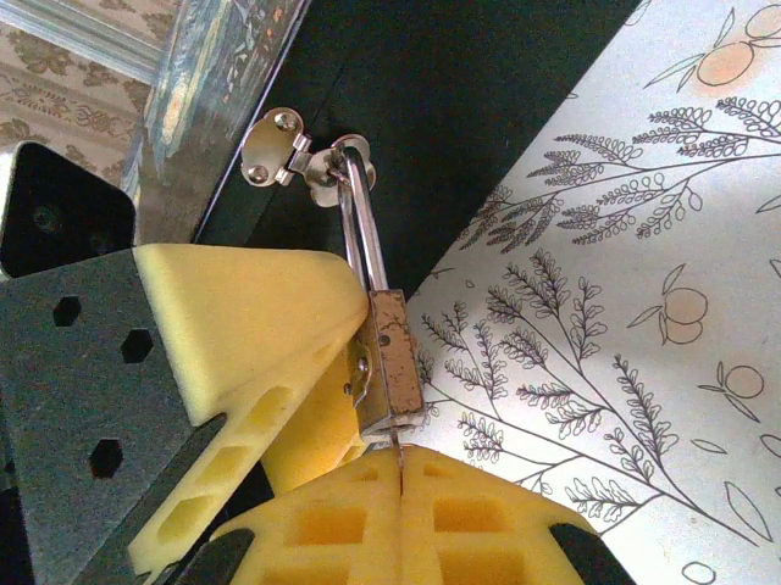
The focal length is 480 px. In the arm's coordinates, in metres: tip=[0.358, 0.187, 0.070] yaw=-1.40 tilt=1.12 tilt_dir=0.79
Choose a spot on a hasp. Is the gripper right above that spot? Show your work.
Hasp: pixel (287, 151)
Where the gripper would land: (400, 473)
Offset right in the image ≈ -0.017 m
Offset up in the image ≈ 0.078 m
Image right, in the arm's axes = (cos(yaw), sin(yaw)) = (cos(-1.40), sin(-1.40)) = (0.170, -0.985)
Image up, in the arm's axes = (-sin(yaw), cos(yaw)) = (0.985, 0.170)
Move = offset right × image right + offset up × image up = -0.017 × (0.170, -0.985) + 0.078 × (0.985, 0.170) = (0.074, 0.030) m
New position = tip + move = (0.358, 0.187) + (0.074, 0.030) = (0.432, 0.217) m
Distance to move = √(0.074² + 0.030²) = 0.080 m
Lined up (within 0.02 m)? 0.080 ≥ 0.02, so no
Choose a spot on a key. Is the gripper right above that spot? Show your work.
Key: pixel (399, 447)
Where the gripper would land: (400, 473)
Offset right in the image ≈ 0.006 m
Offset up in the image ≈ 0.005 m
Image right, in the arm's axes = (cos(yaw), sin(yaw)) = (cos(-1.40), sin(-1.40)) = (0.170, -0.985)
Image up, in the arm's axes = (-sin(yaw), cos(yaw)) = (0.985, 0.170)
Move = offset right × image right + offset up × image up = 0.006 × (0.170, -0.985) + 0.005 × (0.985, 0.170) = (0.006, -0.005) m
New position = tip + move = (0.358, 0.187) + (0.006, -0.005) = (0.364, 0.182) m
Distance to move = √(0.006² + (-0.005)²) = 0.008 m
Lined up (within 0.02 m)? 0.008 < 0.02, so yes
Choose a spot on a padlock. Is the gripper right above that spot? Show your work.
Padlock: pixel (393, 358)
Where the gripper would land: (400, 473)
Offset right in the image ≈ 0.009 m
Offset up in the image ≈ 0.021 m
Image right, in the arm's axes = (cos(yaw), sin(yaw)) = (cos(-1.40), sin(-1.40)) = (0.170, -0.985)
Image up, in the arm's axes = (-sin(yaw), cos(yaw)) = (0.985, 0.170)
Move = offset right × image right + offset up × image up = 0.009 × (0.170, -0.985) + 0.021 × (0.985, 0.170) = (0.022, -0.005) m
New position = tip + move = (0.358, 0.187) + (0.022, -0.005) = (0.380, 0.182) m
Distance to move = √(0.022² + (-0.005)²) = 0.023 m
Lined up (within 0.02 m)? 0.023 ≥ 0.02, so no
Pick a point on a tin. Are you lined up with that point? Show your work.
Tin: pixel (488, 99)
Where the gripper would land: (400, 473)
Offset right in the image ≈ 0.012 m
Offset up in the image ≈ 0.103 m
Image right, in the arm's axes = (cos(yaw), sin(yaw)) = (cos(-1.40), sin(-1.40)) = (0.170, -0.985)
Image up, in the arm's axes = (-sin(yaw), cos(yaw)) = (0.985, 0.170)
Move = offset right × image right + offset up × image up = 0.012 × (0.170, -0.985) + 0.103 × (0.985, 0.170) = (0.103, 0.006) m
New position = tip + move = (0.358, 0.187) + (0.103, 0.006) = (0.461, 0.193) m
Distance to move = √(0.103² + 0.006²) = 0.103 m
Lined up (within 0.02 m)? 0.103 ≥ 0.02, so no
